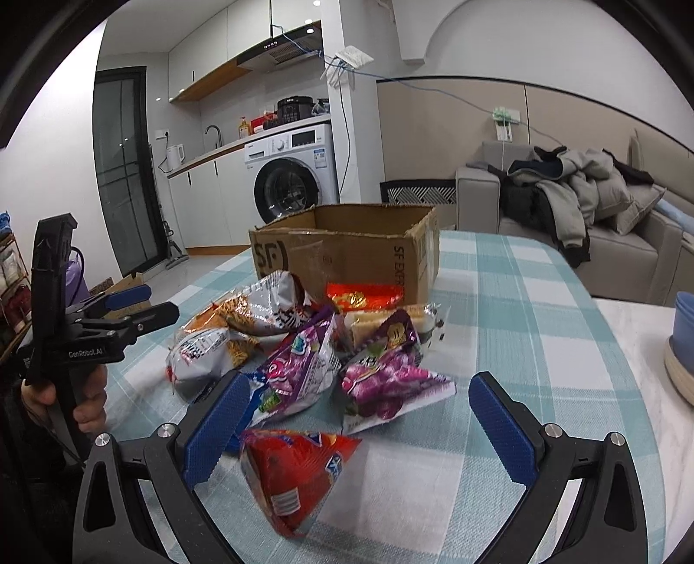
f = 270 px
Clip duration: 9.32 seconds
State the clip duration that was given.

The clip duration is 9.32 seconds.

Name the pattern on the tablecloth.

Wide checks

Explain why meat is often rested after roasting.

Resting lets the juices settle back through the meat so that fewer run out when it is cut.

How far is the surface at [354, 75] from where the picture was taken? Report lengths in millimeters. Number only.

1252

What's the depth to the red bag near [295, 469]? Report lengths in millimeters. Number only.

118

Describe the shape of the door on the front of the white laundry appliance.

The door is round.

how far away is the surface at [436, 284] from the camera in this shot
Report lengths in millimeters. Number only.

406

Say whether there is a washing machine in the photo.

Yes, there is.

